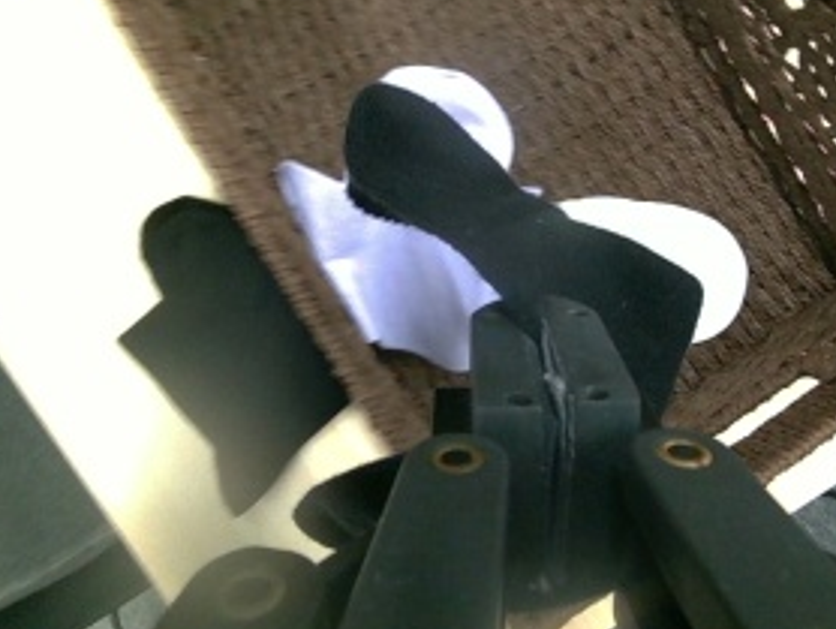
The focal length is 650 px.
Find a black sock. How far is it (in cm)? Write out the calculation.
Position in the image: (221, 341)
Edges: (144, 228), (291, 452)
Apparent size = sqrt((291 - 144)^2 + (452 - 228)^2) = 268 px
Physical size ≈ 14.6 cm
Distance = focal length * physical size / apparent size = 650 * 14.6 / 268 = 35.4 cm
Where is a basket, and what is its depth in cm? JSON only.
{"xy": [735, 106], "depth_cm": 37.3}
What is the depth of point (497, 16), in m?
0.363
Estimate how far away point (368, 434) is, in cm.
37.1
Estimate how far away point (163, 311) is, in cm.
35.9
